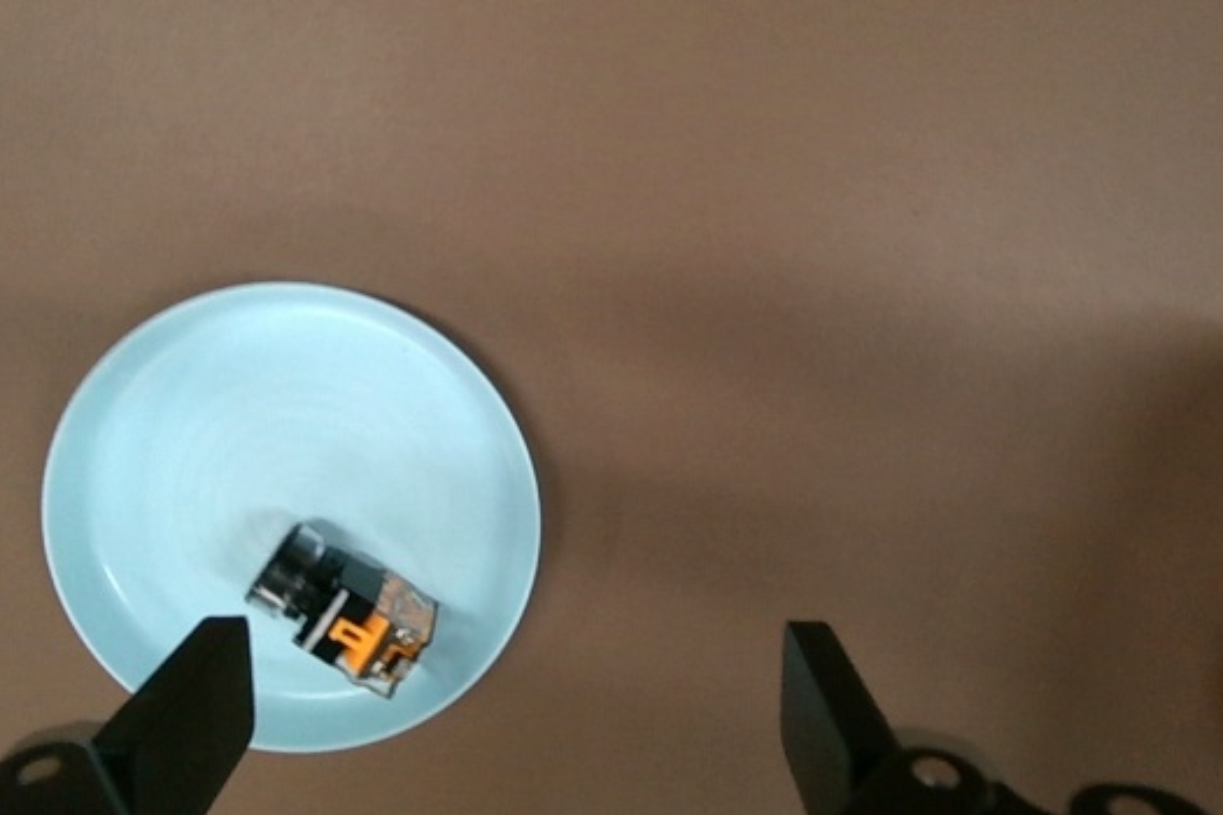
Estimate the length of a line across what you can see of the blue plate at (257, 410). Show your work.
True size ≈ 18.6 cm
Edges: (69, 408), (517, 616)
Size in the image = √((517 − 69)² + (616 − 408)²) = 494 px
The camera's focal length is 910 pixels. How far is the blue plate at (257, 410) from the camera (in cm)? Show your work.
Distance from the camera = focal length × true size / size in the image = 910 × 18.6 / 494 = 34.3 cm
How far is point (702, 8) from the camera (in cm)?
33.7
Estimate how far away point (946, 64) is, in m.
0.346
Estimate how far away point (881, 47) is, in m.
0.343
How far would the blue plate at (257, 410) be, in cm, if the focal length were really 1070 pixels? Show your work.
Distance from the camera = focal length × true size / size in the image = 1070 × 18.6 / 494 = 40.3 cm
